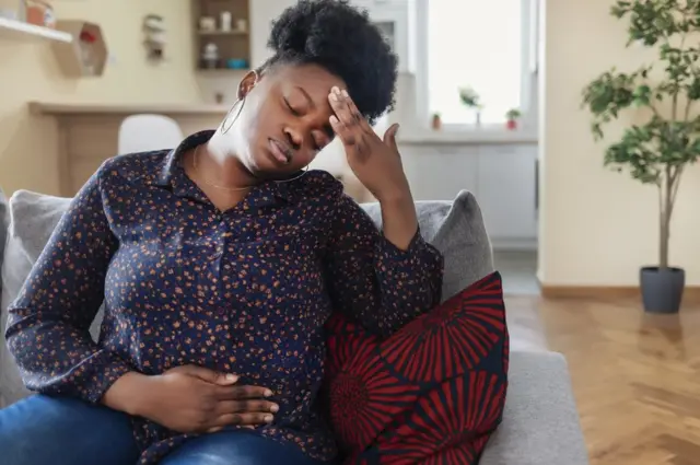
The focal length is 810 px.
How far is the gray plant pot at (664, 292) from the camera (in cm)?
400.0
